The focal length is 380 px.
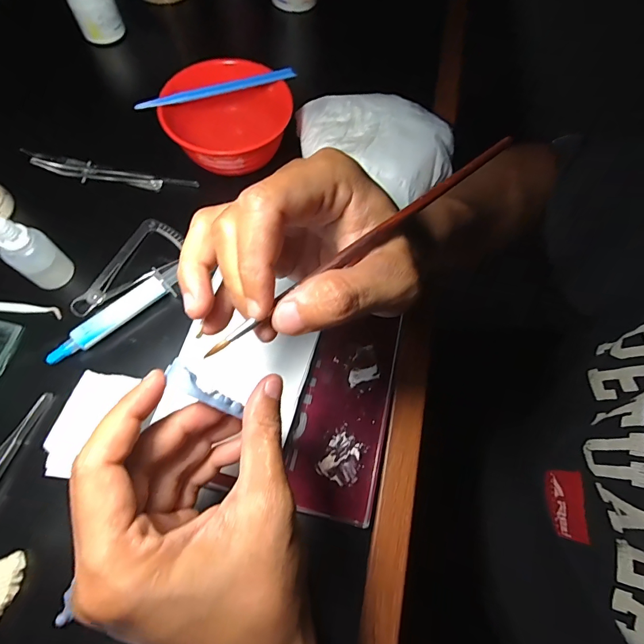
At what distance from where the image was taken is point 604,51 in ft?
1.904

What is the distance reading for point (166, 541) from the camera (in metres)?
0.149

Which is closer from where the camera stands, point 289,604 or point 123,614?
point 123,614

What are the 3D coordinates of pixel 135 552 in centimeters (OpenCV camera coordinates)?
(-6.8, 8.4, 14.0)

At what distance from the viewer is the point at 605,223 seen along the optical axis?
0.302 m

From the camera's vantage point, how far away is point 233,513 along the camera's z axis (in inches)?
6.46

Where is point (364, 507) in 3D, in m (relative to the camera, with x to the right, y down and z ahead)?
(0.028, 0.121, 0.252)

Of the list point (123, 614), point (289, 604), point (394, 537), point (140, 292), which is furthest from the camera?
point (140, 292)

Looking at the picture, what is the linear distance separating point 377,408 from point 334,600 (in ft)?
0.448

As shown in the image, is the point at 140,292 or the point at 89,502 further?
the point at 140,292

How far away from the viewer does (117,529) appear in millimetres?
141

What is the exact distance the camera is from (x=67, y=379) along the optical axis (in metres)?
0.277

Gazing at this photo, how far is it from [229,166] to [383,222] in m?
0.204

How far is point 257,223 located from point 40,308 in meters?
0.246

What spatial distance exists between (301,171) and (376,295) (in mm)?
59

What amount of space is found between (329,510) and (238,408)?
10.7 cm

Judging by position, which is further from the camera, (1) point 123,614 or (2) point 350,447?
(2) point 350,447

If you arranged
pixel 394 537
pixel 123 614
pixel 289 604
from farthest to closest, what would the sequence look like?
1. pixel 394 537
2. pixel 289 604
3. pixel 123 614

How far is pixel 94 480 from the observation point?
144 mm

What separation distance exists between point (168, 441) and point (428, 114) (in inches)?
13.35

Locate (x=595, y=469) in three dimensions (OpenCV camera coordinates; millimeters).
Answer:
(185, 100, 260)

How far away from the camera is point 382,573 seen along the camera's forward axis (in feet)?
0.797

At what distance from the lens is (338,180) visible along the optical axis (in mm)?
165
